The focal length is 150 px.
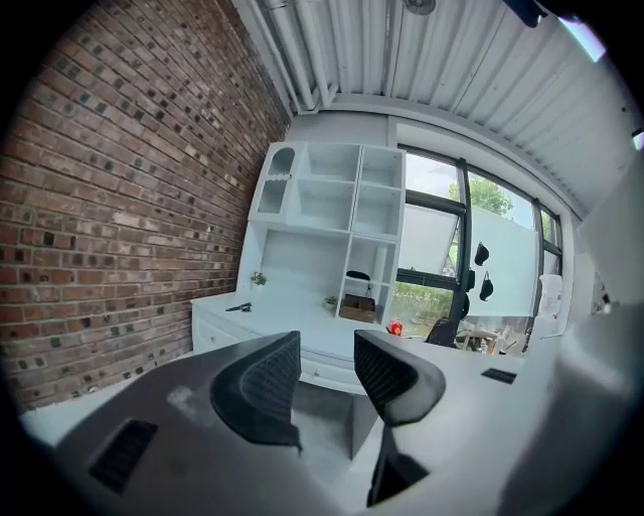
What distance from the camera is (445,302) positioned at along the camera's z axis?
1.34 metres

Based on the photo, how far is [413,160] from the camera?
144.5cm

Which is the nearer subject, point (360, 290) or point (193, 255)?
point (193, 255)

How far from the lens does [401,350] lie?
0.213ft

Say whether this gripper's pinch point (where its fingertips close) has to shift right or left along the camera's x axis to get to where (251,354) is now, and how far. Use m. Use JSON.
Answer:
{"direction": "left", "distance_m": 0.043}

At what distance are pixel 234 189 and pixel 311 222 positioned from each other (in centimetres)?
59.7

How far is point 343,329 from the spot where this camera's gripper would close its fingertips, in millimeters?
665

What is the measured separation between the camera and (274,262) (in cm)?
125.8

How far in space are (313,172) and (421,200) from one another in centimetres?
110.2

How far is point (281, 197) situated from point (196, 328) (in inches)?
35.25

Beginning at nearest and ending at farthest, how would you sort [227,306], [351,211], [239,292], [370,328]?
1. [227,306]
2. [370,328]
3. [351,211]
4. [239,292]

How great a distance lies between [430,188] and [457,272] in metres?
0.95

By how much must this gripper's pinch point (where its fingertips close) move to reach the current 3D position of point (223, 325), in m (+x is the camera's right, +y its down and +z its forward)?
(-0.450, 0.240, 0.454)

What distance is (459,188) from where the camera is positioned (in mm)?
1348

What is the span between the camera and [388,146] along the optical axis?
3.800ft

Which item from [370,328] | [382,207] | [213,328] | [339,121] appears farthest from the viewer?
[339,121]

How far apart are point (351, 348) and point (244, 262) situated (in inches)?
33.44

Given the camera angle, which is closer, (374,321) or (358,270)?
(374,321)

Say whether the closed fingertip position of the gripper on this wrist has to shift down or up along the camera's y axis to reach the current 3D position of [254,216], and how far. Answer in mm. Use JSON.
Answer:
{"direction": "up", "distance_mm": 332}

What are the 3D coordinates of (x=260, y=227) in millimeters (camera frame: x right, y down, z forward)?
(-489, -232, 1085)

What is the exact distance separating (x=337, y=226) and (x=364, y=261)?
339 millimetres

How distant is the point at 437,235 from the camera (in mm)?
1398

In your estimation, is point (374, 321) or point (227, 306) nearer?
point (227, 306)

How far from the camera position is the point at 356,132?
1.21m

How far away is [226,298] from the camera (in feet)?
2.53

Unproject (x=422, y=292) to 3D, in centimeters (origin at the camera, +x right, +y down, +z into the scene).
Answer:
(98.6, 35.4, 137.8)

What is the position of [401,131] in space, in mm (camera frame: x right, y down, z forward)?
(830, -1366, 1260)
